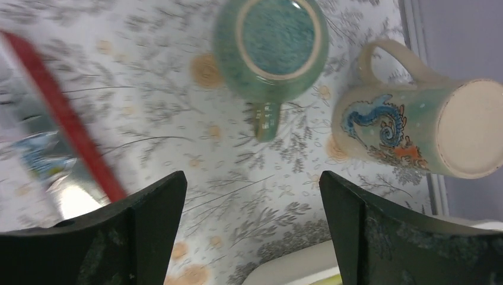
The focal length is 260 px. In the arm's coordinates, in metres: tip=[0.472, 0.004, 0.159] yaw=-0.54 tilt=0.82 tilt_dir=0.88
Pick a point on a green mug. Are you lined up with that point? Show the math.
Green mug: at (271, 44)
Spot straight below the gripper: (233, 152)
Error right in the image ≈ 0.025 m
Error up in the image ≈ 0.095 m
Image right, in the arm's axes = (cos(yaw), sin(yaw)) = (cos(-0.54), sin(-0.54)) = (0.858, -0.514)
Image up, in the arm's axes = (-sin(yaw), cos(yaw)) = (0.514, 0.858)
Move = error right × image right + error up × image up = 0.025 × (0.858, -0.514) + 0.095 × (0.514, 0.858) = (0.070, 0.069) m
Target = tip + move = (0.472, 0.004) + (0.070, 0.069) = (0.542, 0.073) m
Length of the move = √(0.070² + 0.069²) = 0.098 m
Lined up (within 0.02 m)? 0.098 ≥ 0.02, so no
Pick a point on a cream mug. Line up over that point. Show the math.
Cream mug: at (415, 124)
Spot straight below the gripper: (233, 152)
Error right in the image ≈ 0.131 m
Error up in the image ≈ 0.031 m
Image right, in the arm's axes = (cos(yaw), sin(yaw)) = (cos(-0.54), sin(-0.54)) = (0.858, -0.514)
Image up, in the arm's axes = (-sin(yaw), cos(yaw)) = (0.514, 0.858)
Move = error right × image right + error up × image up = 0.131 × (0.858, -0.514) + 0.031 × (0.514, 0.858) = (0.128, -0.041) m
Target = tip + move = (0.472, 0.004) + (0.128, -0.041) = (0.600, -0.037) m
Length of the move = √(0.128² + (-0.041)²) = 0.134 m
Lined up before the move (within 0.02 m)? 0.134 ≥ 0.02, so no
